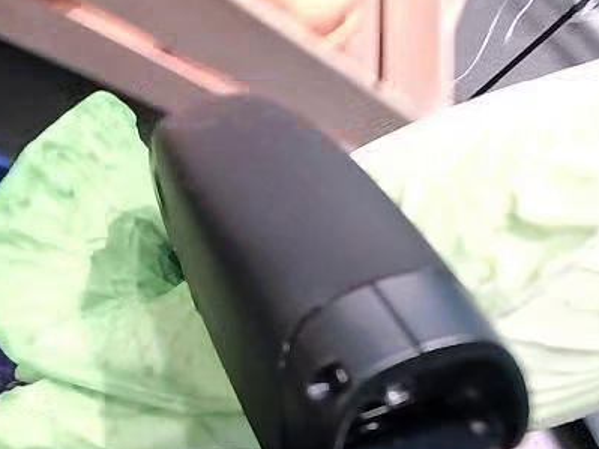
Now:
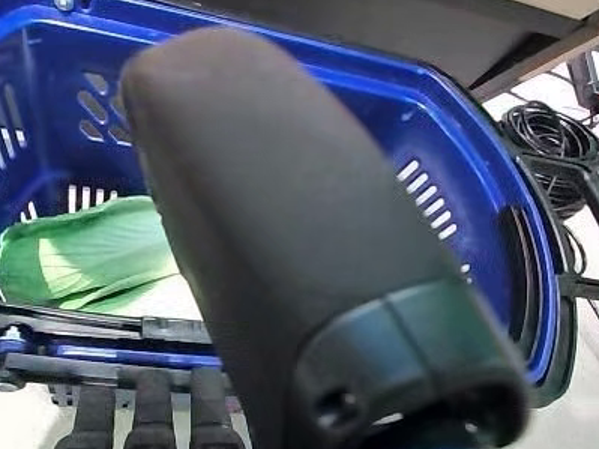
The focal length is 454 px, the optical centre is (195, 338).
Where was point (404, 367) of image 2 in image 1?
moved
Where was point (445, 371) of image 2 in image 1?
on the gripper
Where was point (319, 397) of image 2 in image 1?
on the gripper
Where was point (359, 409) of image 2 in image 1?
on the gripper
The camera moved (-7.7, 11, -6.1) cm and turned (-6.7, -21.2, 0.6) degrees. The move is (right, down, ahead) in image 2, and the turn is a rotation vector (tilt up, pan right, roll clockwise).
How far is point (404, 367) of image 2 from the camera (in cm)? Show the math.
Match in image 1: it moved, so can't triangulate
Estimated depth ~ 5.4 cm
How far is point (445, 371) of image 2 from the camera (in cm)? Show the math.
Match in image 1: it moves with the camera, so can't triangulate
Estimated depth ~ 5.3 cm
